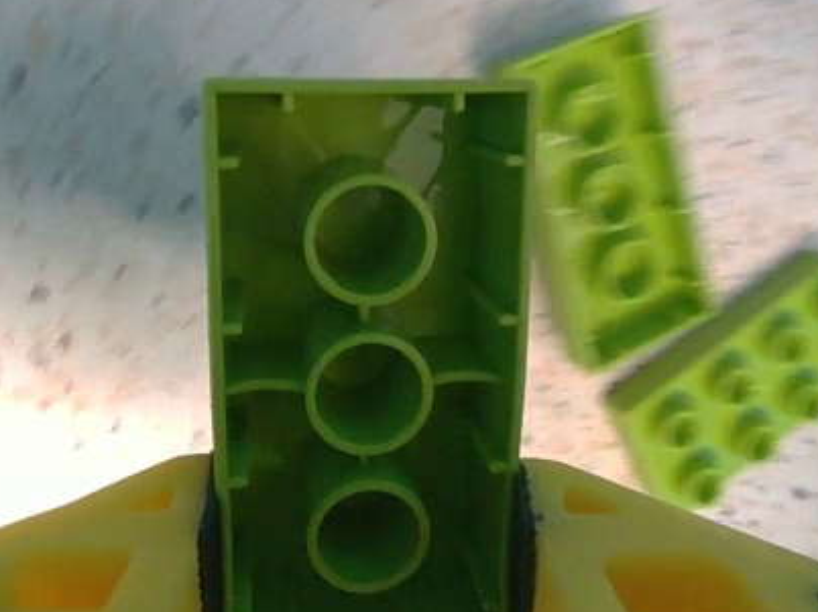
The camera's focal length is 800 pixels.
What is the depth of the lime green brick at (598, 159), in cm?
16.3
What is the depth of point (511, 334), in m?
0.084
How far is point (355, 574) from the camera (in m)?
0.087
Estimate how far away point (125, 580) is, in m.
0.064
